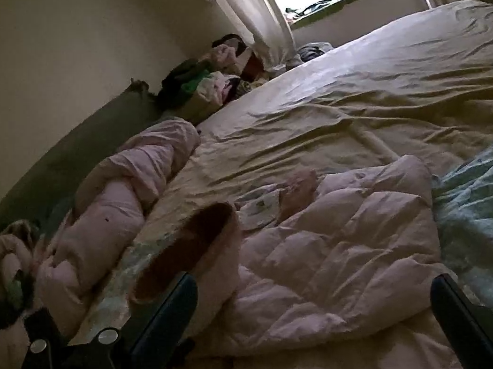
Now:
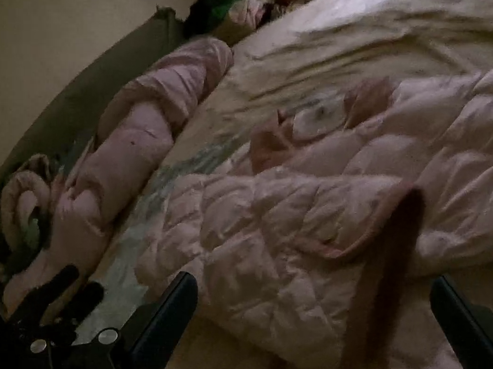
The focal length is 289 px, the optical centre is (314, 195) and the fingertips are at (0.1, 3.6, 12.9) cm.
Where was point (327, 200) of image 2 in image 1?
[252, 288]
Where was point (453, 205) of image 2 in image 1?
[340, 292]
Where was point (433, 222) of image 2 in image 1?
[325, 305]
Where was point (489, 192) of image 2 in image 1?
[368, 280]
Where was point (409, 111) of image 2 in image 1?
[319, 209]
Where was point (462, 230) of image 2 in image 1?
[344, 312]
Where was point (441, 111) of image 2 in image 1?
[342, 208]
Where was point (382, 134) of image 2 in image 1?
[297, 230]
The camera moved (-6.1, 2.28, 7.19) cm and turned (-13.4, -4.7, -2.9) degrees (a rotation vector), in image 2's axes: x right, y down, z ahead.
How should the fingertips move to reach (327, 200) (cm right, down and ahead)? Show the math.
Match in image 1: (252, 288)
Lens distortion: too large to triangulate
Depth by eye: about 22.0 cm
Right of the camera = (x - centre x) * depth / focal length = (327 - 314) * 22.0 / 289 = 1.0 cm
Down from the camera = (y - centre y) * depth / focal length = (200 - 195) * 22.0 / 289 = 0.4 cm
Offset = (right, down, depth) - fingertips = (1.0, 0.4, 22.0) - (0.1, 3.6, 12.9) = (0.9, -3.2, 9.1) cm
Between the fingers? no
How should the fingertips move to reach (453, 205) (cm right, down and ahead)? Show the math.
Match in image 1: (340, 292)
Lens distortion: too large to triangulate
Depth by eye: about 19.3 cm
Right of the camera: about 10.1 cm
Down from the camera: about 0.7 cm
Offset = (right, down, depth) - fingertips = (10.1, 0.7, 19.3) - (0.1, 3.6, 12.9) = (10.0, -2.9, 6.4) cm
Between the fingers? no
